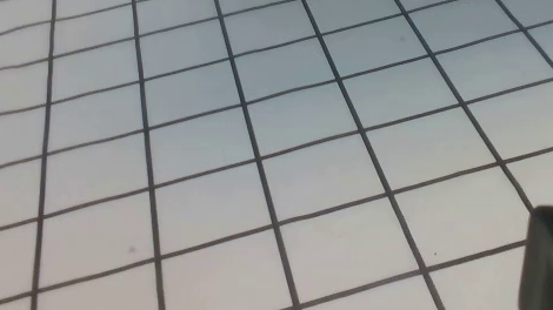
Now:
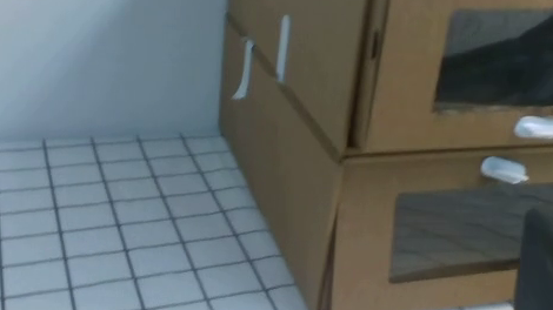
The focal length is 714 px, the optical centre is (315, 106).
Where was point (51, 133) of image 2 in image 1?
out of view
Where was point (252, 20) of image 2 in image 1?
out of view
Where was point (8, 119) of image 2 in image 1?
out of view
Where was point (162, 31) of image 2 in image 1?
out of view
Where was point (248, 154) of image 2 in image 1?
out of view
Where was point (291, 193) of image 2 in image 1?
out of view
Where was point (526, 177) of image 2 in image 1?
out of view
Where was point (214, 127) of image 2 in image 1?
out of view
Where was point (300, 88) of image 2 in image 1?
out of view
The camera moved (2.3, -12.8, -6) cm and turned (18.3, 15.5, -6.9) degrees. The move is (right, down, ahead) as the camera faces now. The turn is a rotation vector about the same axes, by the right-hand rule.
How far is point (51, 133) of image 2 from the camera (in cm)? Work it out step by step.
Same point in image 1: out of view, so can't triangulate
Estimated depth ≈ 76.7 cm
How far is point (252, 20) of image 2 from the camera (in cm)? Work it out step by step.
Same point in image 1: out of view, so can't triangulate
Estimated depth ≈ 67.8 cm
